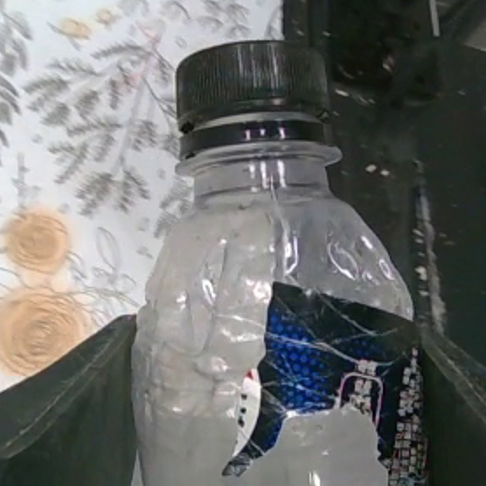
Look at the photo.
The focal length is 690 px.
Looking from the bottom of the picture upward, is the black cap at <254, 91> seen earlier than the bottle at <277, 399>?
no
Which is nearer to bumping into the top border of the picture: the black cap at <254, 91> or the bottle at <277, 399>?
the black cap
